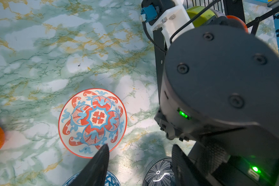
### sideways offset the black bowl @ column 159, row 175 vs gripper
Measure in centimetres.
That's 5.3 centimetres right.

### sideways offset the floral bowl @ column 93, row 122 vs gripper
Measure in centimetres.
That's 10.5 centimetres left.

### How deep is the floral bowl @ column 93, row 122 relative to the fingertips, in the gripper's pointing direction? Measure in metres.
Approximately 0.128 metres.

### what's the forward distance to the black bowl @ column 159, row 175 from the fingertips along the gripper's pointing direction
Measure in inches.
That'd be 3.4 inches.

